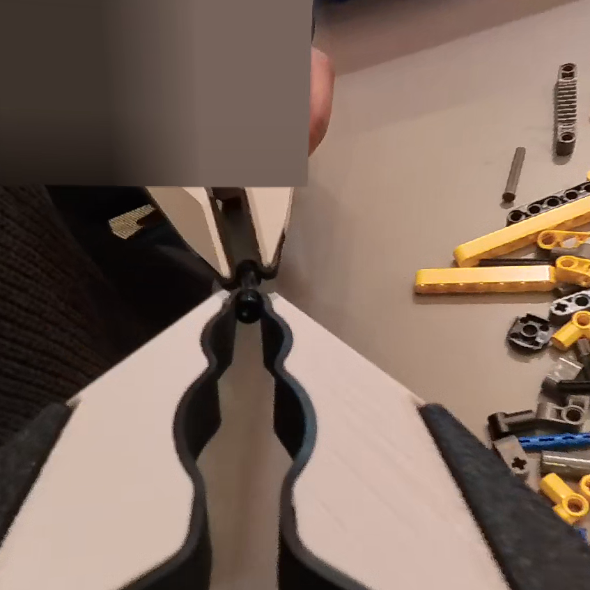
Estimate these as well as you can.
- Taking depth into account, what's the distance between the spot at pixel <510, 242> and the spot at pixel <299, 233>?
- 100 mm
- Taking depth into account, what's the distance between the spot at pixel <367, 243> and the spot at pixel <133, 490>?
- 219 mm
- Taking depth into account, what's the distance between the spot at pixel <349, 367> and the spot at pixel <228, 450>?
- 142 mm
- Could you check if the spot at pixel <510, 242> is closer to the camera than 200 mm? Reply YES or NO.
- NO
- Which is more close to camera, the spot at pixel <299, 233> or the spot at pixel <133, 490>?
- the spot at pixel <133, 490>
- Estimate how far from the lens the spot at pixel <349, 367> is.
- 106 mm
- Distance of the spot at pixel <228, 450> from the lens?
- 232 mm
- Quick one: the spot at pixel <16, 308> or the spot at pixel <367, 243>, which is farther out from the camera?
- the spot at pixel <367, 243>
